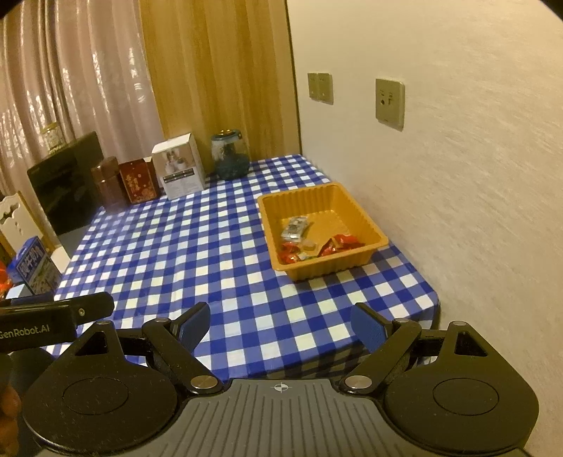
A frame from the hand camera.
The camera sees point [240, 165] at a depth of 88.3 centimeters.
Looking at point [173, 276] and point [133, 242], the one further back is point [133, 242].
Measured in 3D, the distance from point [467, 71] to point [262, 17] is 78.6 centimeters.
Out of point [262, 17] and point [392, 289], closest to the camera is point [392, 289].
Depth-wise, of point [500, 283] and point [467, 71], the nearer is point [467, 71].
